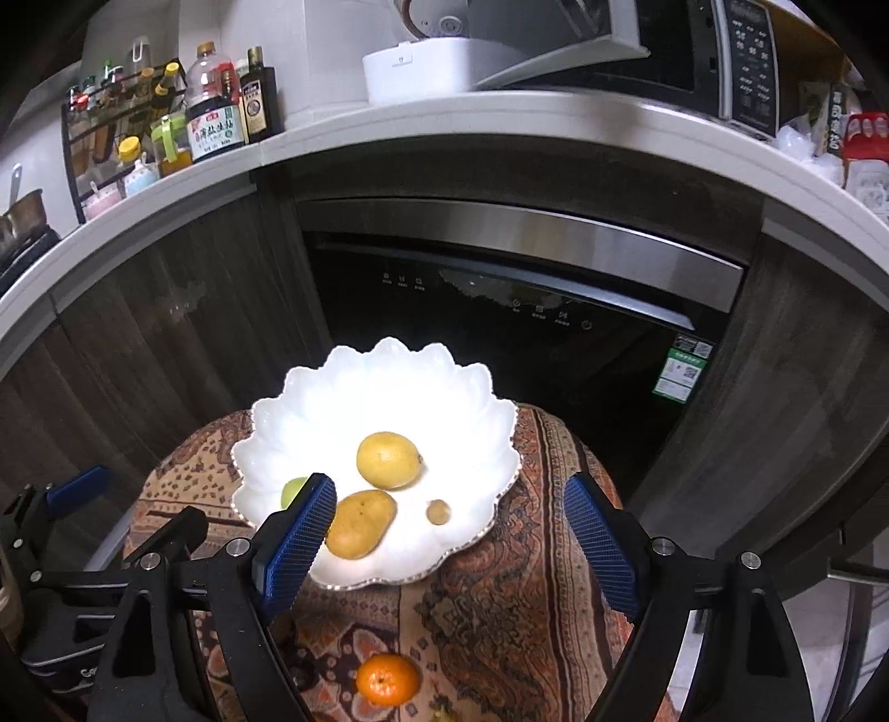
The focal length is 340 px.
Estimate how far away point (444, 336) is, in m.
0.477
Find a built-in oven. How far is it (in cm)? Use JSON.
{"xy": [597, 324], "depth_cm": 34.1}
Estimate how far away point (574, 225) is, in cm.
28.4
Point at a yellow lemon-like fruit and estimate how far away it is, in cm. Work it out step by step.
Pixel: (387, 460)
Edges: (357, 453), (420, 469)
Apparent size = √((420 - 357)² + (469 - 453)²) = 65 px
True size ≈ 6.1 cm
Distance = focal length × true size / apparent size = 340 × 6.1 / 65 = 31.9 cm
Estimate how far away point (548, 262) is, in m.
0.332
